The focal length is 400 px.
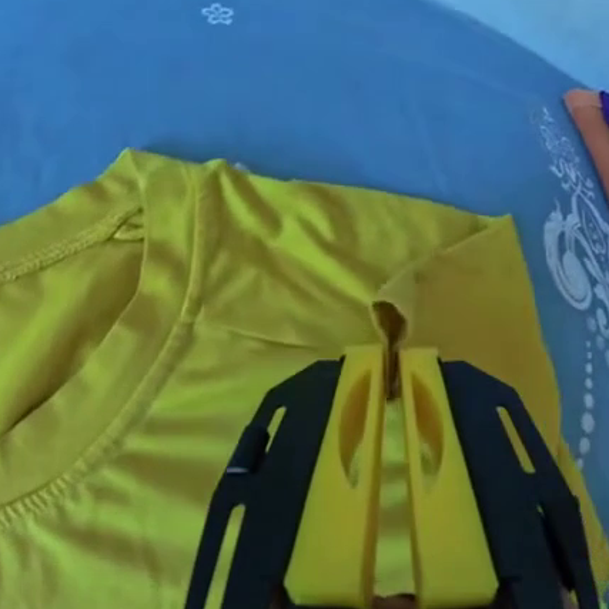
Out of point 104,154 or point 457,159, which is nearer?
point 104,154

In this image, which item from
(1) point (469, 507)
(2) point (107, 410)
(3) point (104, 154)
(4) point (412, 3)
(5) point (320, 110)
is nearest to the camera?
(1) point (469, 507)

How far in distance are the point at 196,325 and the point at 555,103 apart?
73.1 centimetres

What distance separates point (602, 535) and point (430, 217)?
437 millimetres

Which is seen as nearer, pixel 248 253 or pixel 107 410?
pixel 107 410

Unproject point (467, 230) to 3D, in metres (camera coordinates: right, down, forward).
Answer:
(0.160, -0.078, 0.378)

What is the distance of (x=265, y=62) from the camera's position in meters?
0.356

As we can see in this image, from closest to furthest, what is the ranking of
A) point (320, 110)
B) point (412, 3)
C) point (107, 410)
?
point (107, 410)
point (320, 110)
point (412, 3)

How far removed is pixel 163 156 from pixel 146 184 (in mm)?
27

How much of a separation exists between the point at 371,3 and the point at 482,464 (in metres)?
0.583

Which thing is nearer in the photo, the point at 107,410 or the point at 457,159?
the point at 107,410

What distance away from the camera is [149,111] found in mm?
299

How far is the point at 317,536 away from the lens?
0.066 m

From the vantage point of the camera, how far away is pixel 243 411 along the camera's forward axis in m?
0.263

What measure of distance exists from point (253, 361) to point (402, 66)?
15.40 inches

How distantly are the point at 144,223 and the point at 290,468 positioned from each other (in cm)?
22.5

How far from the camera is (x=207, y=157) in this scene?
11.81 inches

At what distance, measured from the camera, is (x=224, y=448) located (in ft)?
0.824

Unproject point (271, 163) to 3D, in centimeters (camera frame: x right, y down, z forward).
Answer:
(-2.9, -11.4, 31.9)

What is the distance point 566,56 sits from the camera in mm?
627

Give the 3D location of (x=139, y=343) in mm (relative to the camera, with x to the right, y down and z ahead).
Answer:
(-102, 21, 239)

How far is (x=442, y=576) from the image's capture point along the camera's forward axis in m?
0.055

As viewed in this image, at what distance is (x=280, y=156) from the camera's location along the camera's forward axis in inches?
12.78
